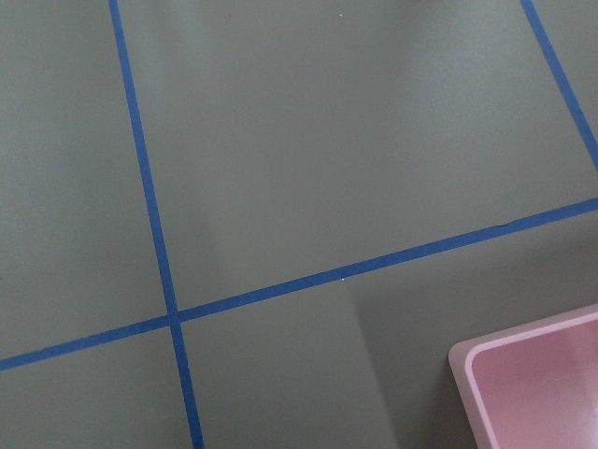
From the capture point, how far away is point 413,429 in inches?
14.16

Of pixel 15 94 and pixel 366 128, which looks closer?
pixel 366 128

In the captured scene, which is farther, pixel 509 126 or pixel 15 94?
pixel 15 94

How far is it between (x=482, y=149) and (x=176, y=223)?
294 millimetres

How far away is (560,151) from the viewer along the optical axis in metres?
0.39

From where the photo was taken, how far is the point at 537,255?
372 millimetres

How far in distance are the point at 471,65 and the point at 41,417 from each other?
0.52 meters

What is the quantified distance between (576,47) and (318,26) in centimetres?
24.3

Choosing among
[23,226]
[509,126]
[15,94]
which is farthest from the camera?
[15,94]

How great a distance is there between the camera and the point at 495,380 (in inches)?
13.99

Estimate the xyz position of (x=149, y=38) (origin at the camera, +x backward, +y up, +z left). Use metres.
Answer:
(-0.457, 0.198, 0.158)

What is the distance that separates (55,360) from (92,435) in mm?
77

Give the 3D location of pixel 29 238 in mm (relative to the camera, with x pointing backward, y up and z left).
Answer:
(-434, -12, 270)

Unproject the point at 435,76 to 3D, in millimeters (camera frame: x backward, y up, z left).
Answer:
(-411, 142, -130)

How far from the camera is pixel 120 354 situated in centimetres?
40.2

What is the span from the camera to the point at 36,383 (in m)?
0.41

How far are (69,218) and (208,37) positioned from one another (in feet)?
0.76

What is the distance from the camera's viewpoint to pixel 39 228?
1.424 feet

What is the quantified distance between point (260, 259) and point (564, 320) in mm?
242

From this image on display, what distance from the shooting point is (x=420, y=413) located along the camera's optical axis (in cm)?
36.1

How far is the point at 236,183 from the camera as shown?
0.42 metres

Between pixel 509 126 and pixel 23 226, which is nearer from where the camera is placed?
pixel 509 126

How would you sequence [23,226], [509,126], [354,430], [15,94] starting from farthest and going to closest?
[15,94], [23,226], [509,126], [354,430]
